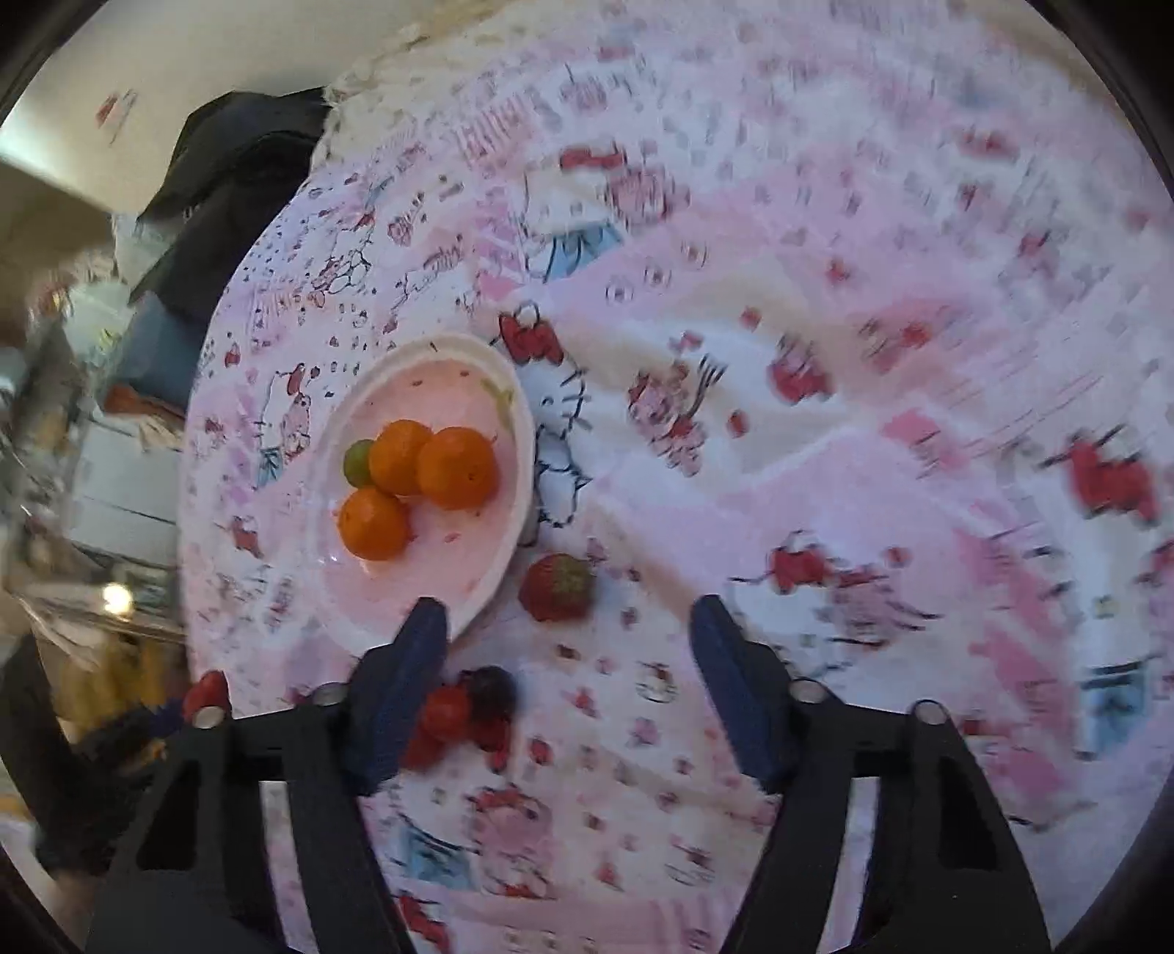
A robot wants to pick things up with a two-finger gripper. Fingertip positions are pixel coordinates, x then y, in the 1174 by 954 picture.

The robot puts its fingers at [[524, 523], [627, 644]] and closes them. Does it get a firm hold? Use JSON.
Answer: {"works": false, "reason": "blocked"}

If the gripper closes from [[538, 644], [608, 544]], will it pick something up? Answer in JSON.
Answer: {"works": true}

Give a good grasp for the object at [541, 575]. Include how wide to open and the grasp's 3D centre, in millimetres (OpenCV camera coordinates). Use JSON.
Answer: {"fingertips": [[553, 645], [574, 525]], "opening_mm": 55, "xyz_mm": [-2, 43, 196]}

